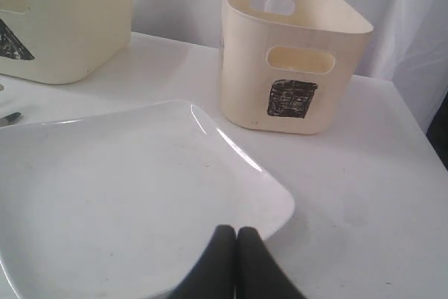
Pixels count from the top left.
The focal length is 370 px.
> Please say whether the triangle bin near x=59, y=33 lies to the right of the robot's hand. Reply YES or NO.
NO
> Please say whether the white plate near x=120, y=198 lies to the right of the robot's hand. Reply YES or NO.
NO
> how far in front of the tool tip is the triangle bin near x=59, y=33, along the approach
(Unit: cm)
38.1 cm in the pointing direction.
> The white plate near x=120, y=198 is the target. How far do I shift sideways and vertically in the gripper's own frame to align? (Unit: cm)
The gripper should go 11.1 cm left and 9.7 cm down.
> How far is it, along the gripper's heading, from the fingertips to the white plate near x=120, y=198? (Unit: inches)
8.7 in forward.
